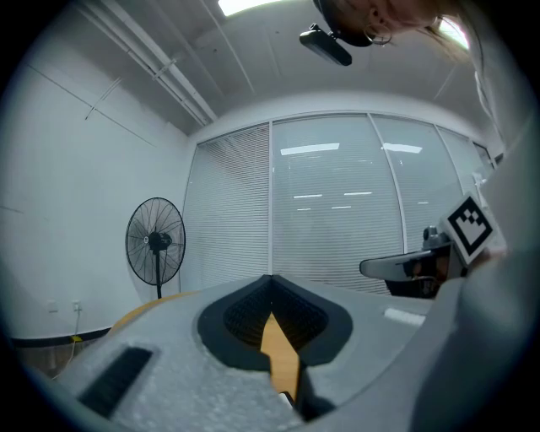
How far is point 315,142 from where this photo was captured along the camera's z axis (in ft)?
3.648

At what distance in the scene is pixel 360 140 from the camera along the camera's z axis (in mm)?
996

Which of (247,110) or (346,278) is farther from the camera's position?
(247,110)

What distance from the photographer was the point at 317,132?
112.7 cm

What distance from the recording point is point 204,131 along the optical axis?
1583 mm

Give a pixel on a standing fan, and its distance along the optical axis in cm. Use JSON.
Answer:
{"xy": [154, 240], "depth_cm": 89.3}

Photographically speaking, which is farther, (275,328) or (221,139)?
(221,139)

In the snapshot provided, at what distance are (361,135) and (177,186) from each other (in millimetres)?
2232

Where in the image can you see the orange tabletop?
(280, 349)

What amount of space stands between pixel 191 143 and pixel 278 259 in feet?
6.610

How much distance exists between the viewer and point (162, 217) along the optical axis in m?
0.976

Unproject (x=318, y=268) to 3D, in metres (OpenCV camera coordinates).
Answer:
(0.365, 0.426, 0.894)

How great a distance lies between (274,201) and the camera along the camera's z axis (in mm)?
1094

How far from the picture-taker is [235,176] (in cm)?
125.6

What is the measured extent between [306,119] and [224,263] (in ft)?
5.636

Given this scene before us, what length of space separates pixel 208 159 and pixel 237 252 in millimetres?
1174

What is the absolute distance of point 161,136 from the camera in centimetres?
121.1

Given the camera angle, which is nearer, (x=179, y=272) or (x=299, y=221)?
(x=299, y=221)

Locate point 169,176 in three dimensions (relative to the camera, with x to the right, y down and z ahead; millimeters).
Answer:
(-1296, -465, 1340)
